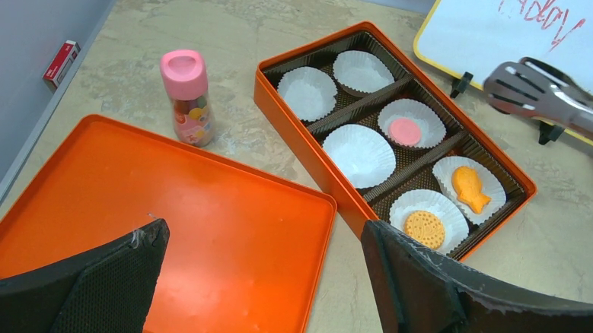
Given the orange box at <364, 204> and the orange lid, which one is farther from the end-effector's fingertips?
orange lid
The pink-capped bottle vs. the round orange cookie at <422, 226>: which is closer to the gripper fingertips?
pink-capped bottle
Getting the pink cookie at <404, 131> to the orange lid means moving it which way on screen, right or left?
left
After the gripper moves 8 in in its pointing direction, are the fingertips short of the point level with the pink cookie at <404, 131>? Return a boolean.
true
